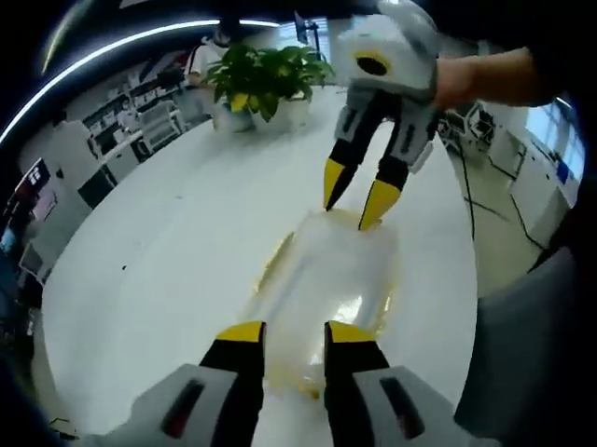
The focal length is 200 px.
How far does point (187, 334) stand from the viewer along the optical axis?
0.20 metres

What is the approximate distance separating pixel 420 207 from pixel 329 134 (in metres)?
0.36

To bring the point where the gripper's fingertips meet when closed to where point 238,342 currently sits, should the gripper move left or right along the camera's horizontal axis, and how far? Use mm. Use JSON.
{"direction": "left", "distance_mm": 26}

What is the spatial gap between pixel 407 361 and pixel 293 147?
1.696ft

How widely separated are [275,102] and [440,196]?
1.579ft

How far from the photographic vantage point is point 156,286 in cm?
25.3

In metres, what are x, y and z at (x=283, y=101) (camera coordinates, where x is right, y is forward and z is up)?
(-0.037, 0.478, 0.369)

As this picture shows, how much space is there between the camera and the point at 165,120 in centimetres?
190.3

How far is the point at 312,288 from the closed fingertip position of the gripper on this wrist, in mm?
115

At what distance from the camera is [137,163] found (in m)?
1.90

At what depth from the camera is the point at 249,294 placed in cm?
23.7

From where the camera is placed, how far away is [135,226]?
36.8cm

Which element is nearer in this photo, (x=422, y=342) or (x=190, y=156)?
(x=422, y=342)

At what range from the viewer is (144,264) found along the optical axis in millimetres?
287

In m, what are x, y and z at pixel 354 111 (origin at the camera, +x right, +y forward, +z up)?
(0.054, 0.154, 0.112)

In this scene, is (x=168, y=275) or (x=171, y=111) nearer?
(x=168, y=275)

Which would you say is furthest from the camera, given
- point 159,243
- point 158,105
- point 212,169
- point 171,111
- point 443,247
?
point 171,111

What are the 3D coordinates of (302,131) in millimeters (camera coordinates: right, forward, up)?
(22, 573, 316)

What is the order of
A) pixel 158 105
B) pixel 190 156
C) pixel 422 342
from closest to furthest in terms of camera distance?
pixel 422 342, pixel 190 156, pixel 158 105

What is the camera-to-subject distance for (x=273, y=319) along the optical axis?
0.21 meters

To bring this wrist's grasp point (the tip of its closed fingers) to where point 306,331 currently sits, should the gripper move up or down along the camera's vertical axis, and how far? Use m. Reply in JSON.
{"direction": "down", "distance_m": 0.062}

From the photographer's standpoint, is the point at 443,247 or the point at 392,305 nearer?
the point at 392,305

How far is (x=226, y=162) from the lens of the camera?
489 mm

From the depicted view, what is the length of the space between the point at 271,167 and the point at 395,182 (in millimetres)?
342

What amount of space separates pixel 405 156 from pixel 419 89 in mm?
59

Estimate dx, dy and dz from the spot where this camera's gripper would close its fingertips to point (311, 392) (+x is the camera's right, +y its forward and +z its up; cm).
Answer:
(1.8, 2.6, -11.5)

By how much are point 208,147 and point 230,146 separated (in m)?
0.11
